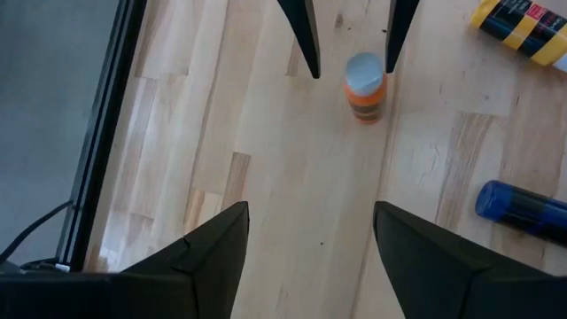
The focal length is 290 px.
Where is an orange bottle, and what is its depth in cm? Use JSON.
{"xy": [365, 79], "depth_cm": 20.1}
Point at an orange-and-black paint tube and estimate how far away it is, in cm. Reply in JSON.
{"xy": [523, 23], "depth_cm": 23.6}
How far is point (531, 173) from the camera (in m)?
0.25
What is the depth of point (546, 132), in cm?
24.8
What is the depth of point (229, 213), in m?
0.09
